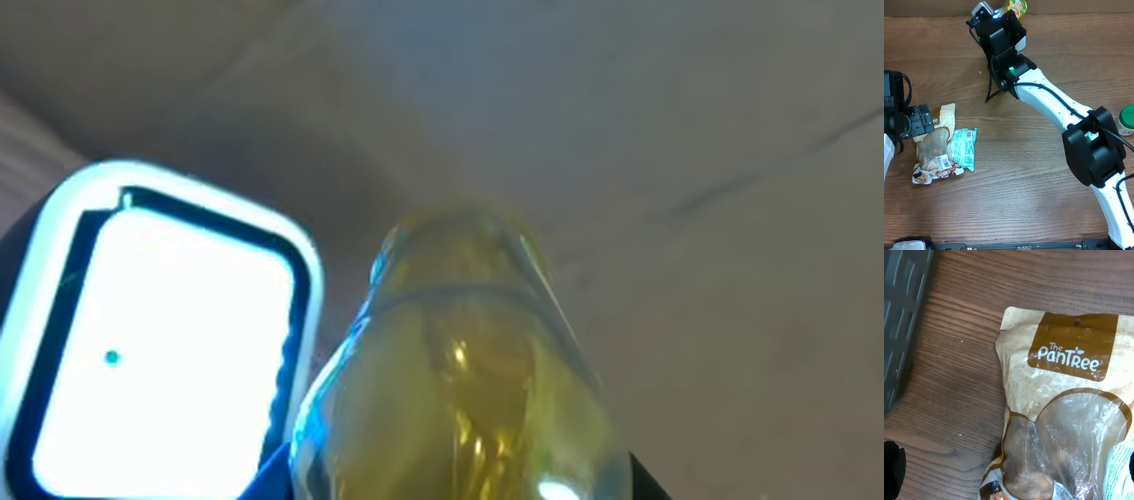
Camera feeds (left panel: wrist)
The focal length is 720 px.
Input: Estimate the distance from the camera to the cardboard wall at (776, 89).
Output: Around 0.22 meters
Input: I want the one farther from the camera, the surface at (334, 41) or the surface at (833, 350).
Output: The surface at (833, 350)
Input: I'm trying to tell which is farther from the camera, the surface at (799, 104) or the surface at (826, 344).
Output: The surface at (826, 344)
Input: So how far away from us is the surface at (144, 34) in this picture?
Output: Around 0.26 meters
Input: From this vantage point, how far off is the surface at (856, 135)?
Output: Around 0.23 meters
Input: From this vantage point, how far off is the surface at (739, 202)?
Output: Around 0.26 meters
